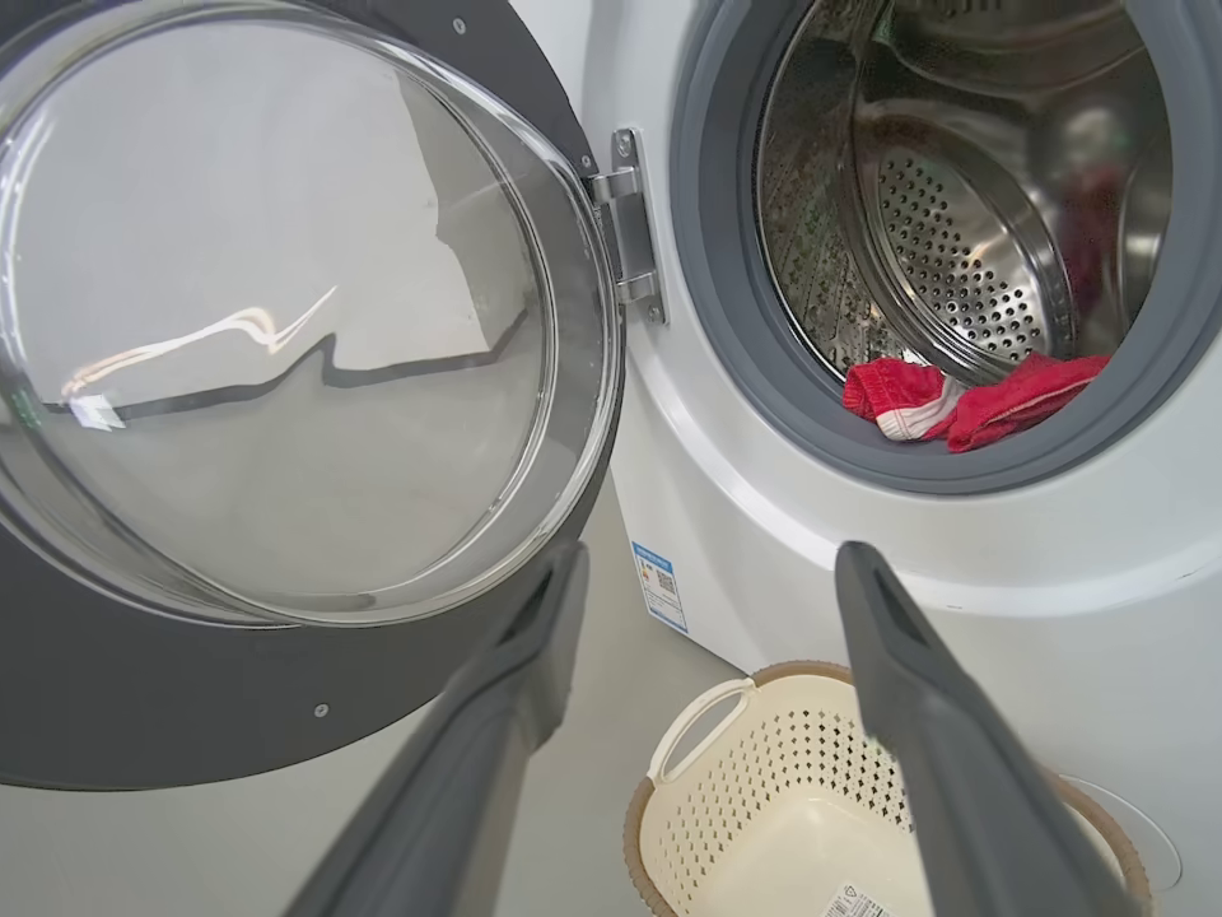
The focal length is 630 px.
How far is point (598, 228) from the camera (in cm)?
45.4
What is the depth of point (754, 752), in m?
0.495
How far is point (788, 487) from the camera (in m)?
0.490
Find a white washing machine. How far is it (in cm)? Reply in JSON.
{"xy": [644, 307], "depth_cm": 51.2}
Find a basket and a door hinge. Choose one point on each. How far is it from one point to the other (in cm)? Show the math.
Basket: at (769, 823), depth: about 51.1 cm
Door hinge: at (616, 189), depth: about 45.3 cm
Difference in the image plane: about 51.0 cm
Depth difference = 51.1 - 45.3 = 5.8 cm
Distance = sqrt(difference in the image plane^2 + depth difference^2) = sqrt(51.0^2 + 5.8^2) = 51.3 cm
